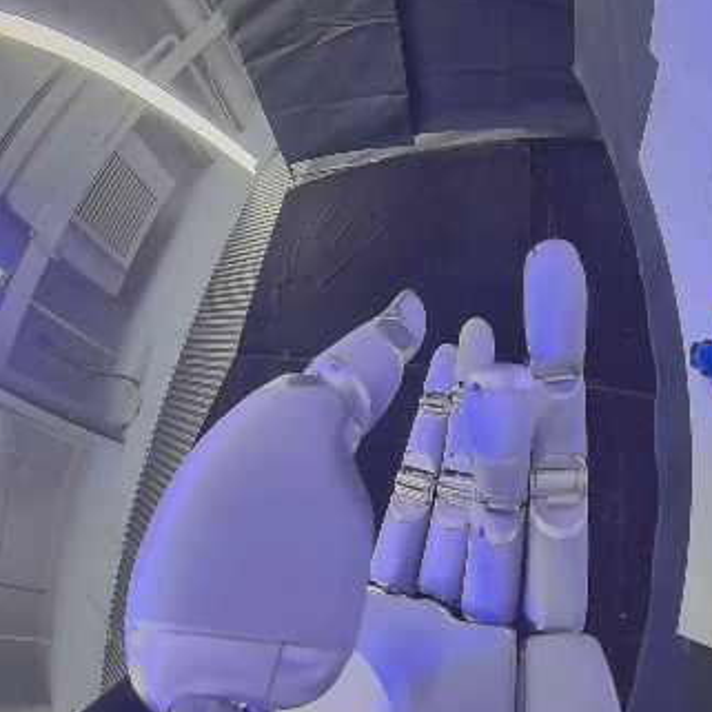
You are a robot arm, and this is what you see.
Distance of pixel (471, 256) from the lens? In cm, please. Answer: Roughly 84.5 centimeters
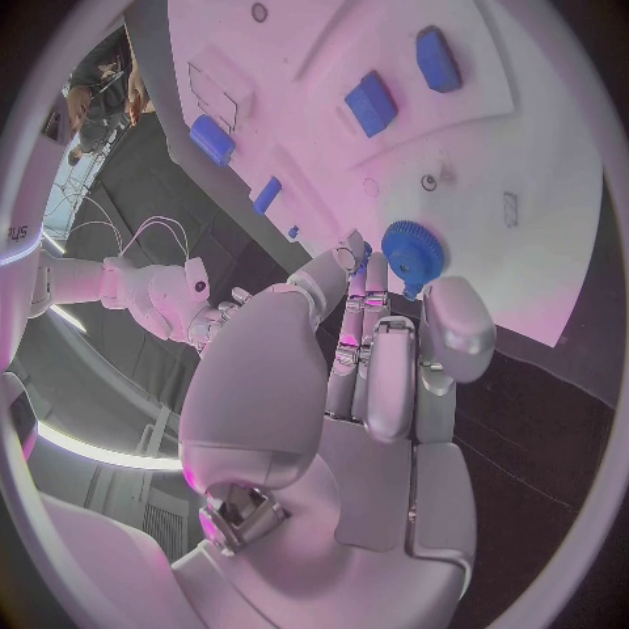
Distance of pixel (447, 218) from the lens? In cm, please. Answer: Roughly 9.9 centimeters
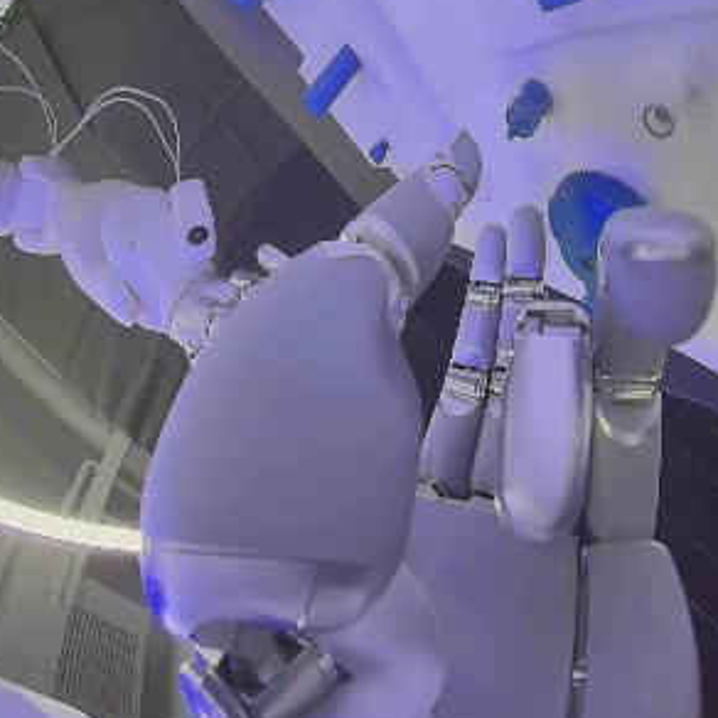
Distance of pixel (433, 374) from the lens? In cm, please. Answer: Roughly 97.0 centimeters
